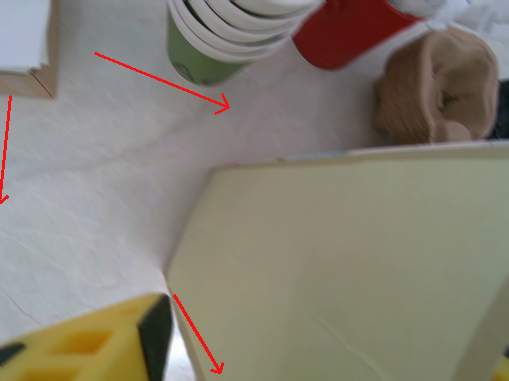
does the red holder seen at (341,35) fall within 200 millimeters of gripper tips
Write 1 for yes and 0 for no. 0
